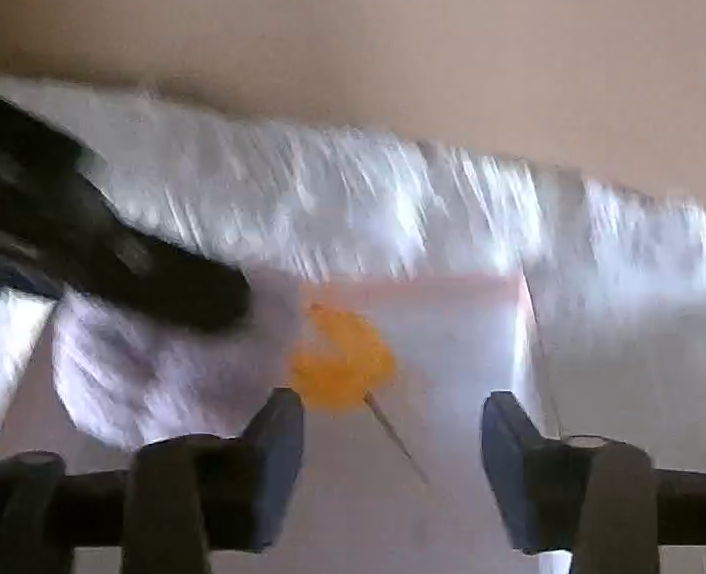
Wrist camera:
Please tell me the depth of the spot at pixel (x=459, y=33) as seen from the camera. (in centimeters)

29.0 centimeters

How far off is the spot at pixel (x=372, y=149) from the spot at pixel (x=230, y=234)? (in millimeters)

75 millimeters

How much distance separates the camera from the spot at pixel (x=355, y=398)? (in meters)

0.289 meters

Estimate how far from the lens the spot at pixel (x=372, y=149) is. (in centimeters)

31.9 centimeters

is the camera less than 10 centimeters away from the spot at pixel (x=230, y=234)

Nope

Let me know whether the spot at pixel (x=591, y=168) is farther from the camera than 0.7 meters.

Nope

